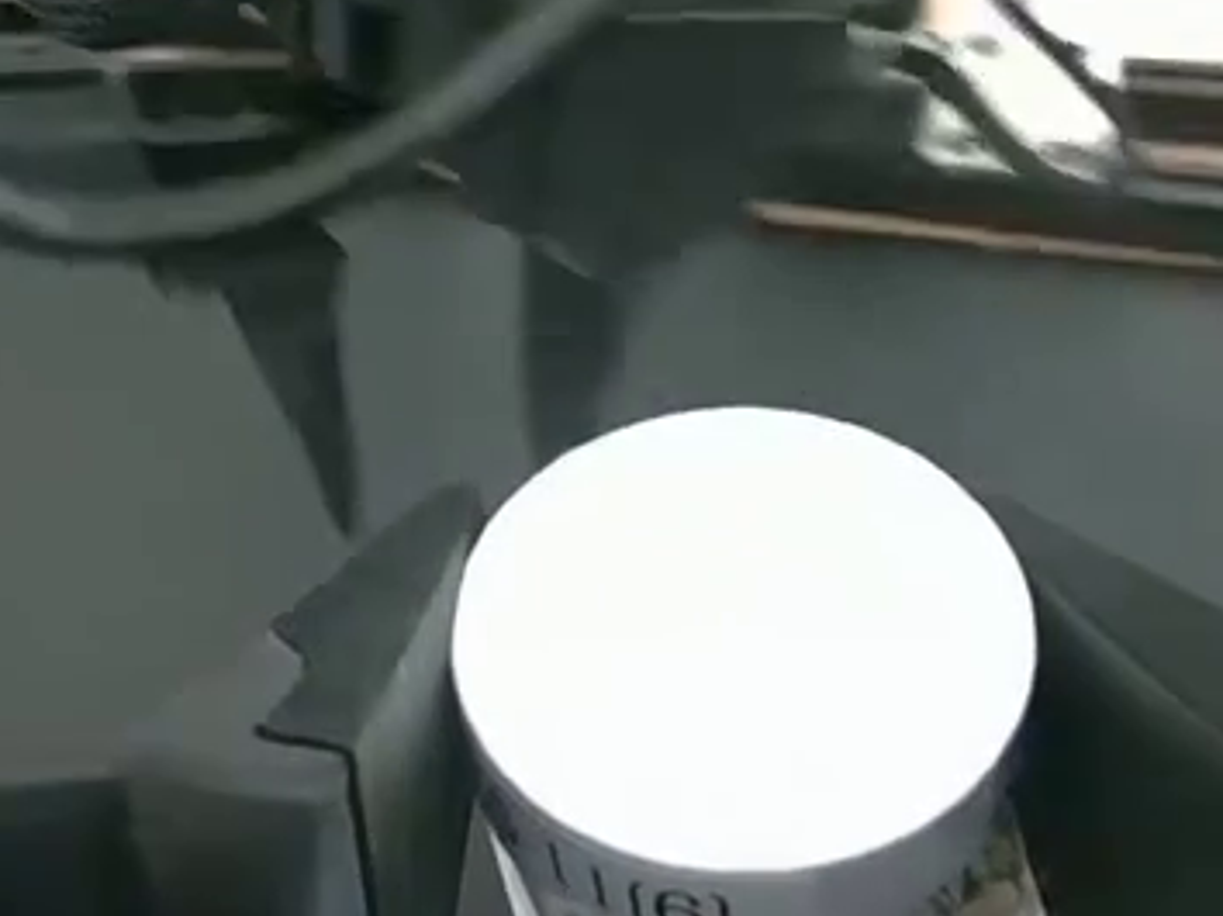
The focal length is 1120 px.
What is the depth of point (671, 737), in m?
0.08
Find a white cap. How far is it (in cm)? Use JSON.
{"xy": [744, 606], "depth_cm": 9.1}
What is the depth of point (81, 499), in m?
0.30
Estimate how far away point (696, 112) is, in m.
0.15
